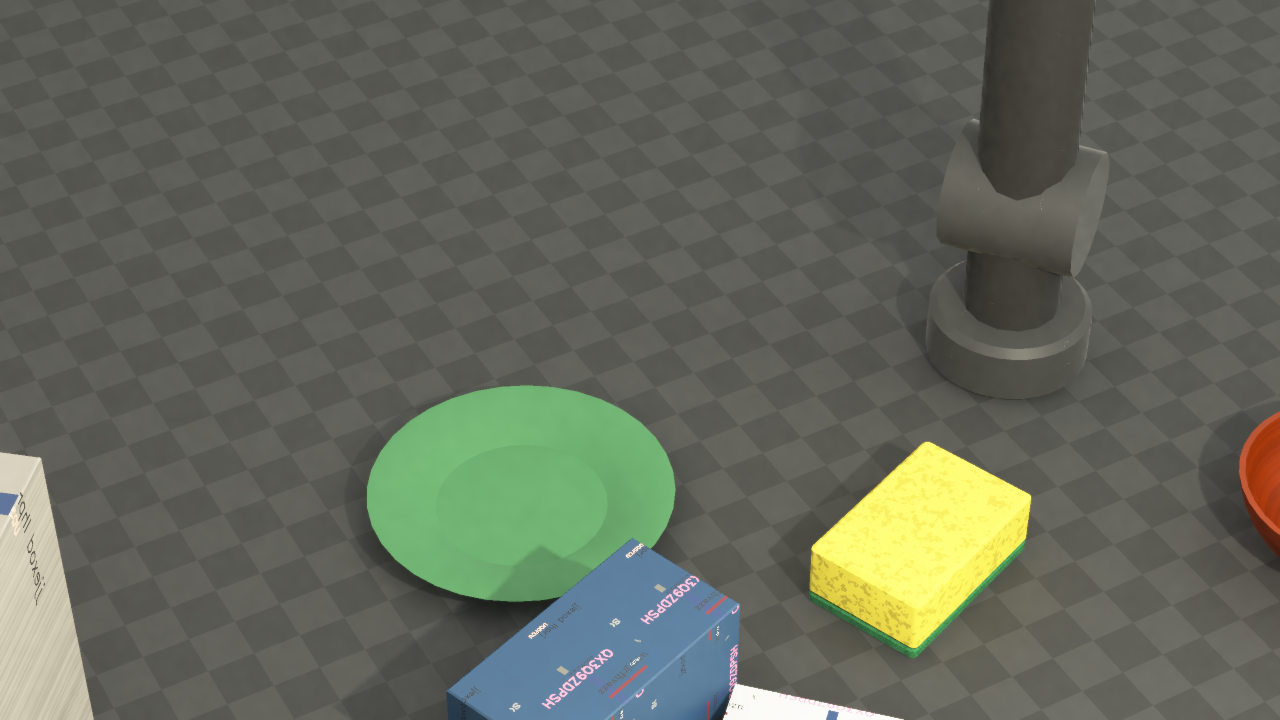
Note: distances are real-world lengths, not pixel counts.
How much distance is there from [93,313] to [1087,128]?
22.75 inches

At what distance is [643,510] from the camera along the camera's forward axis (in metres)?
1.340

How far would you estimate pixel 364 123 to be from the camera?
1596 millimetres

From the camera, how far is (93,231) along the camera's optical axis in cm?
152.2

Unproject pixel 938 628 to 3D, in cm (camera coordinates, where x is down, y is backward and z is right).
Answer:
(12.7, -129.0, 14.1)

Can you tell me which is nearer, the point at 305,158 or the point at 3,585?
the point at 3,585

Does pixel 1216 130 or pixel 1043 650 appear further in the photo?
pixel 1216 130

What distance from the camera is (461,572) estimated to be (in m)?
1.309

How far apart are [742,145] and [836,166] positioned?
57 millimetres

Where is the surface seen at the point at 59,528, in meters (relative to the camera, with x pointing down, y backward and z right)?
(0.083, -1.348, -0.286)

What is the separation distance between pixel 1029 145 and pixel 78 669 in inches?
20.12

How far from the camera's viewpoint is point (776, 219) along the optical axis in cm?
152.9

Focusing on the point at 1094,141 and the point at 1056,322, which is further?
the point at 1094,141

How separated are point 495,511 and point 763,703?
0.609 ft

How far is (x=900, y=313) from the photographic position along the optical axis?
4.820 feet

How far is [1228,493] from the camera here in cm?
136.6

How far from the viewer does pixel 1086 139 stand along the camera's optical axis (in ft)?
5.198
